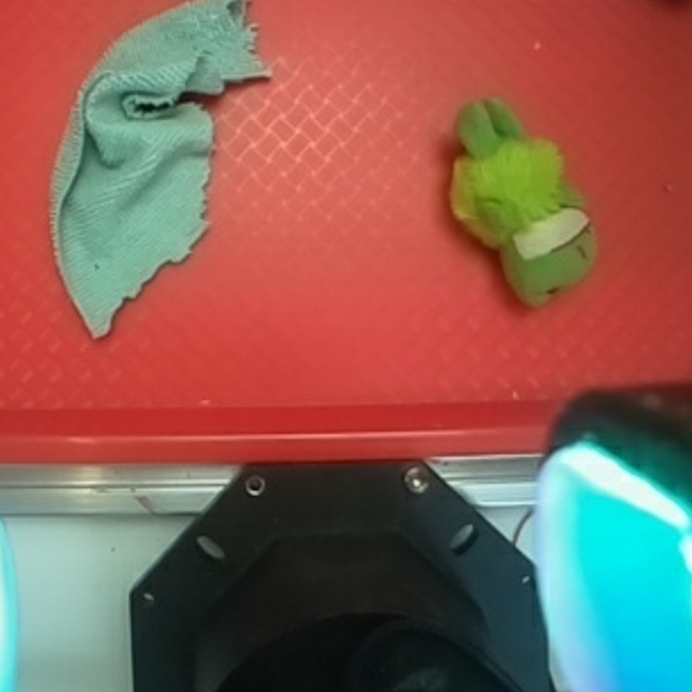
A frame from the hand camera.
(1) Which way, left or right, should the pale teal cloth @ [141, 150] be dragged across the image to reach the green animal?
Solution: right
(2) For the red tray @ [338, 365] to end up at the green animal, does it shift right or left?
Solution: right
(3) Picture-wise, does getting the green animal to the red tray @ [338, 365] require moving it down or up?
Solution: down
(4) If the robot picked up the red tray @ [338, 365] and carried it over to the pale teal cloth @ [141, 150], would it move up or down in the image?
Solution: up
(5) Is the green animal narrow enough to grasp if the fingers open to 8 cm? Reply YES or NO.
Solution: YES
